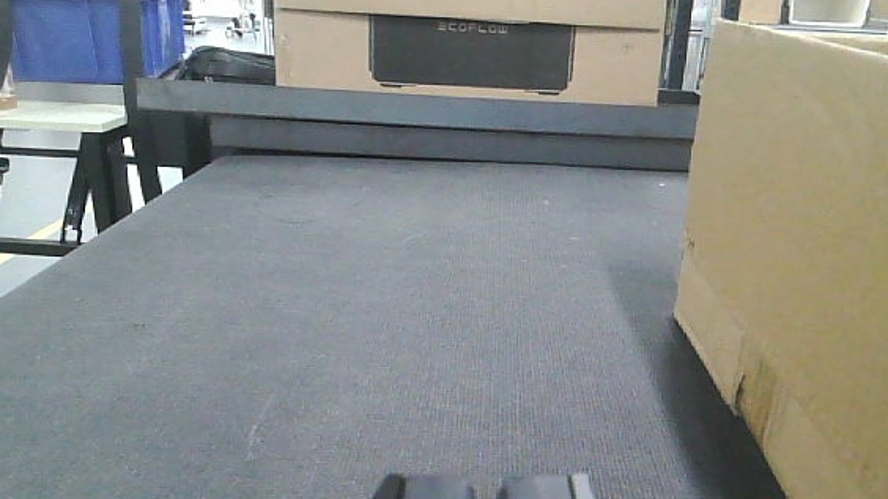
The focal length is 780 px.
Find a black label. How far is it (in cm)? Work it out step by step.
Location: (474, 29)
Edges: (370, 48), (570, 59)
Size in the image = √((570 - 370)² + (59 - 48)²) = 200 px
True size ≈ 23.6 cm
Depth = focal length · true size / size in the image = 780 · 23.6 / 200 = 92.0 cm
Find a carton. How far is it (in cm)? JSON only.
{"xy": [844, 288], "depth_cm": 29.5}
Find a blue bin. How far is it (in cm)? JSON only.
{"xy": [104, 35], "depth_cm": 132.0}
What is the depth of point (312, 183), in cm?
85.1
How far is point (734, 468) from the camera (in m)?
0.380
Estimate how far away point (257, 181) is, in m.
0.846
